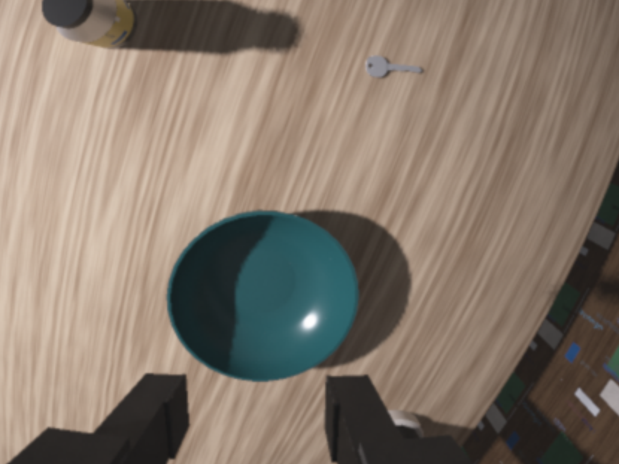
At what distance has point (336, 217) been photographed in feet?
1.296

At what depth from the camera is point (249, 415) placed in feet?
1.492

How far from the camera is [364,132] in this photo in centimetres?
37.4

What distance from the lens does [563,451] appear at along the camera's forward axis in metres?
0.571

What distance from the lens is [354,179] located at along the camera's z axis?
1.267 ft

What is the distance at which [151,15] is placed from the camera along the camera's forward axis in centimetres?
31.5

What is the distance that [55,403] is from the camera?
1.368 ft

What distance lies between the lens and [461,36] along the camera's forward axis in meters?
0.357
